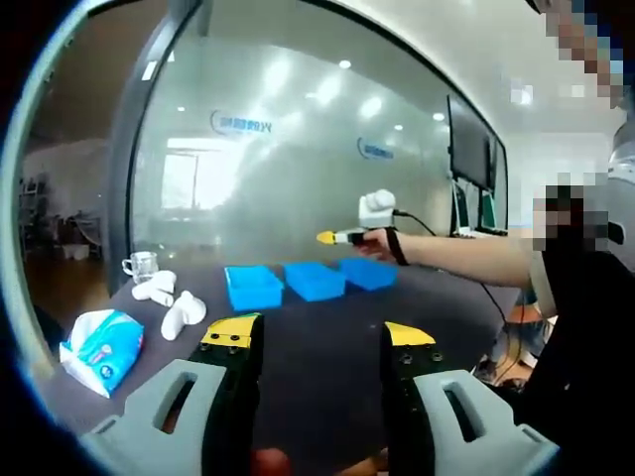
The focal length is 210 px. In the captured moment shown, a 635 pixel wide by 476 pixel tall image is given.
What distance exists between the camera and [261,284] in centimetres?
53.6

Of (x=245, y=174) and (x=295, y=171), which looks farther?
(x=295, y=171)

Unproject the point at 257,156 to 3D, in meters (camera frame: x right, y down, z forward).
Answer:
(-0.242, -0.269, 0.706)

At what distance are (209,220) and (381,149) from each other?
85.5 cm

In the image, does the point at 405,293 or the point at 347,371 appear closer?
the point at 347,371

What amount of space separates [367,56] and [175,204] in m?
1.229

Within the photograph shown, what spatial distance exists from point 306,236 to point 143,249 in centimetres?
64.1

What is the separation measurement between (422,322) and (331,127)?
80.9 centimetres

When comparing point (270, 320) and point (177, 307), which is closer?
point (177, 307)

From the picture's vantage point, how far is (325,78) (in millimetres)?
790

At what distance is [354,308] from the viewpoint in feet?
1.470

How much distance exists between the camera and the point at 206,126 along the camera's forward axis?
595mm

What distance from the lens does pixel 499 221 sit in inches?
93.15

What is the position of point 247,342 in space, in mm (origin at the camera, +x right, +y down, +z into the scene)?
(-34, 50, 80)

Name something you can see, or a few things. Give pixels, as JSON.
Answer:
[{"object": "blue bins", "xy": [314, 281]}]

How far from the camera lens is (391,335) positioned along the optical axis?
86 mm

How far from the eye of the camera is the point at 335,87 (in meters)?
0.820

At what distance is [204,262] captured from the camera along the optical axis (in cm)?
65.7
